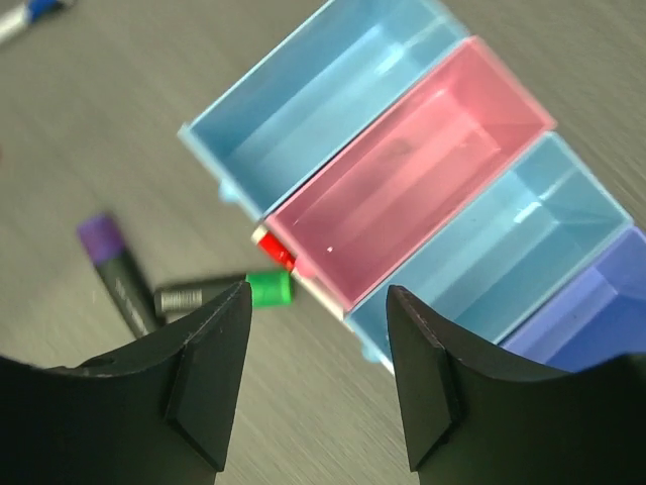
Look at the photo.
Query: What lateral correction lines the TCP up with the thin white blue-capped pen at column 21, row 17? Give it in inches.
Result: Just about 9.6 inches to the left.
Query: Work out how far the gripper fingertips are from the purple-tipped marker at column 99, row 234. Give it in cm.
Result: The fingertips are 23.2 centimetres from the purple-tipped marker at column 99, row 234.
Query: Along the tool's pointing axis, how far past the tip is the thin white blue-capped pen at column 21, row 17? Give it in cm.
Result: About 26.2 centimetres.
